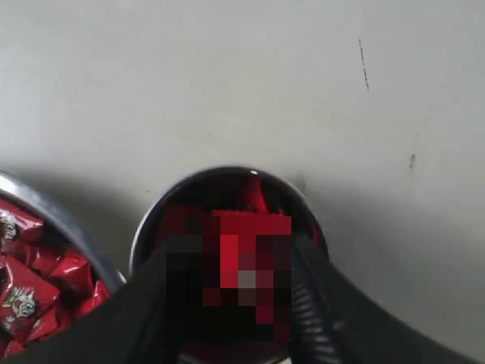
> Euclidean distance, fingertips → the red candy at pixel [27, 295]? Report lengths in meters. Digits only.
0.119
